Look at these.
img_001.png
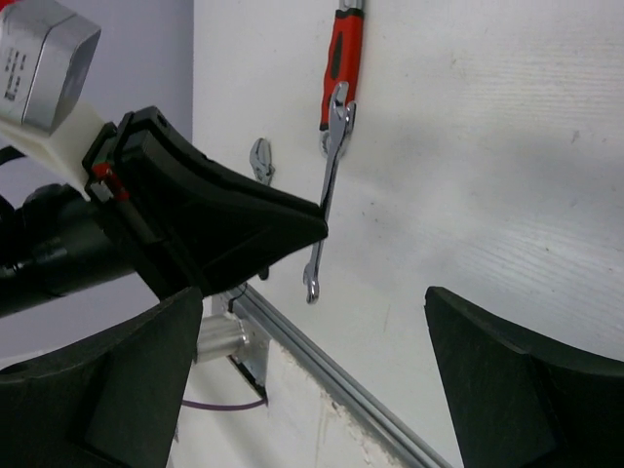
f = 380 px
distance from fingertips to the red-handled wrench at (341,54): 27.1 cm
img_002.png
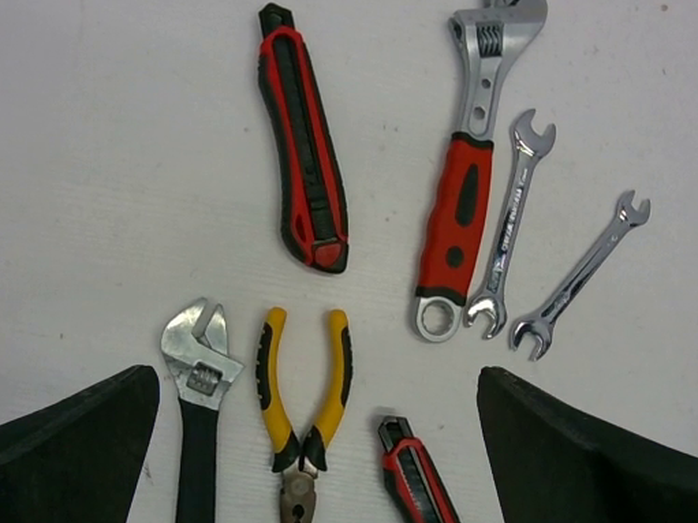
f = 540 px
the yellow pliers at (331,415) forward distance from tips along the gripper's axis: 7.4 cm
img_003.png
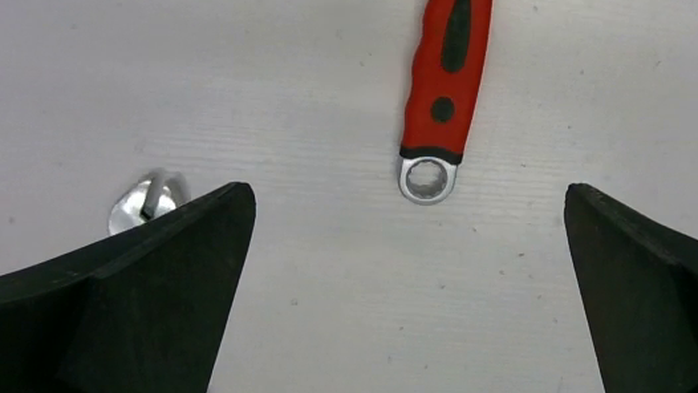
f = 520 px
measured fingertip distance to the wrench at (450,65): 12.1 cm
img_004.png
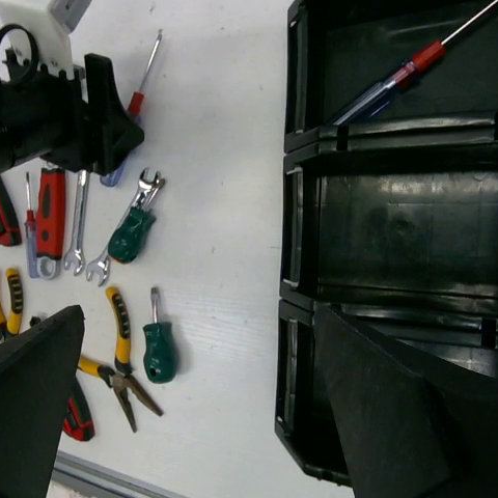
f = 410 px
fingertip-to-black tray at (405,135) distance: 19.2 cm
